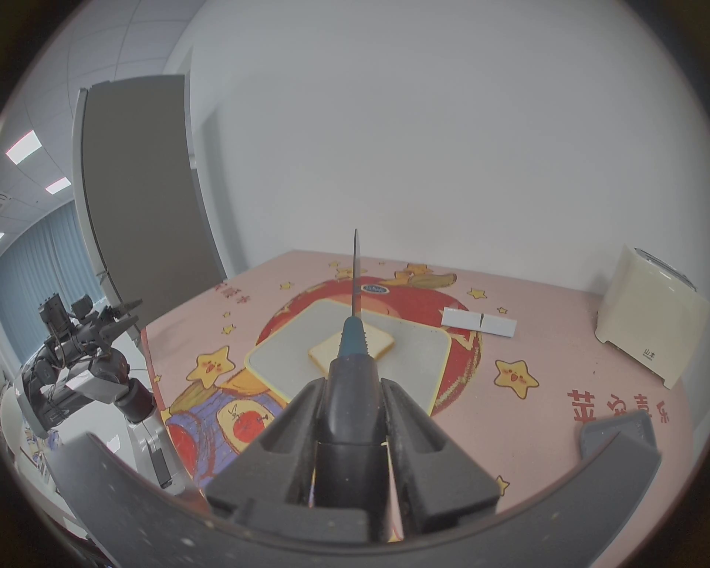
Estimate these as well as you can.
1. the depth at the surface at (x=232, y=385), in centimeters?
around 21.4 cm
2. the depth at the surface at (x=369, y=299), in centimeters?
around 37.4 cm
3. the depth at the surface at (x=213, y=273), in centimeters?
around 79.2 cm
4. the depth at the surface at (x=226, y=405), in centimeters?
around 18.6 cm
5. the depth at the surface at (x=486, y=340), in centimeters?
around 24.3 cm
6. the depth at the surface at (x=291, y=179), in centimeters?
around 60.5 cm
